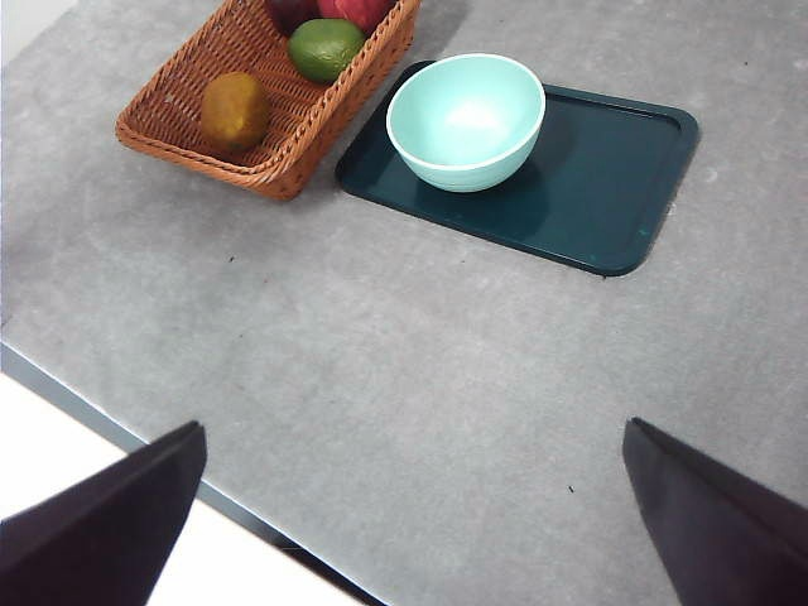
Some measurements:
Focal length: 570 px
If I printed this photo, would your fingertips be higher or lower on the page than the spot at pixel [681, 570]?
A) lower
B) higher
B
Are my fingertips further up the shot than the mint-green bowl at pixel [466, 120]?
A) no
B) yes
A
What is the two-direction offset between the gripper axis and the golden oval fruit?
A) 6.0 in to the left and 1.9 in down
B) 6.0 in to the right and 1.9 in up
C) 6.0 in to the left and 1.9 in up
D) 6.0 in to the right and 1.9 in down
C
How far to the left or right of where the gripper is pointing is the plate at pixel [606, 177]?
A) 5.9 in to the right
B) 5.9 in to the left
A
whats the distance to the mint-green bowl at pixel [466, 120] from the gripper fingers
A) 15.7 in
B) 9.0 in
A
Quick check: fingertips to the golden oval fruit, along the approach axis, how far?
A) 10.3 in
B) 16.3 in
B
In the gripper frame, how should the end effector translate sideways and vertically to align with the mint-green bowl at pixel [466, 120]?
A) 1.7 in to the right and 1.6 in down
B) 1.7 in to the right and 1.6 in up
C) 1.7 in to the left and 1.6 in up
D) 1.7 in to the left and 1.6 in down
B
